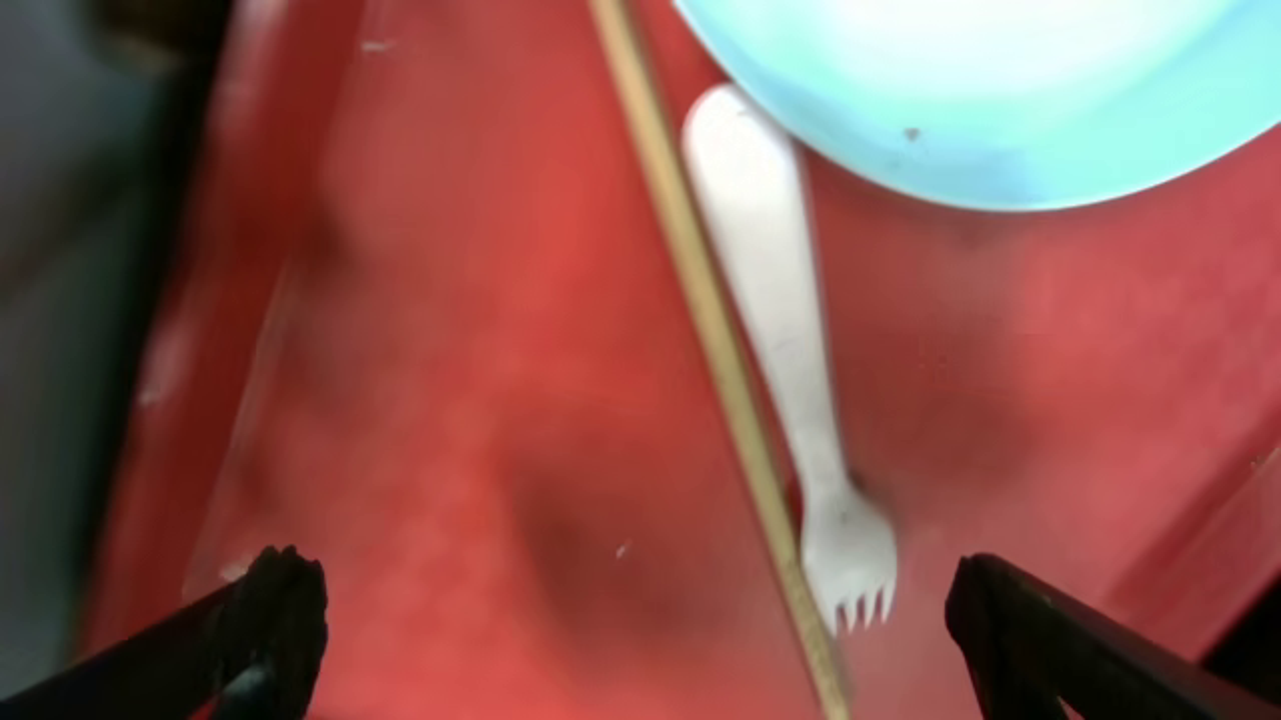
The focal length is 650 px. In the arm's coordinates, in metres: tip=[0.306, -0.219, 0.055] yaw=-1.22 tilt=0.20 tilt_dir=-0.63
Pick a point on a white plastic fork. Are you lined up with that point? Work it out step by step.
White plastic fork: at (791, 381)
Where the gripper would land: (592, 410)
Offset right in the image ≈ 0.048 m
Offset up in the image ≈ 0.008 m
Image right, in the arm's axes = (cos(yaw), sin(yaw)) = (cos(-1.22), sin(-1.22)) = (0.344, -0.939)
Image up, in the arm's axes = (-sin(yaw), cos(yaw)) = (0.939, 0.344)
Move = offset right · image right + offset up · image up = 0.048 · (0.344, -0.939) + 0.008 · (0.939, 0.344) = (0.024, -0.042) m
Goal = tip + move = (0.306, -0.219) + (0.024, -0.042) = (0.330, -0.261) m
Length of the move = √(0.024² + (-0.042)²) = 0.048 m
Lined up (within 0.02 m)? 0.048 ≥ 0.02, so no
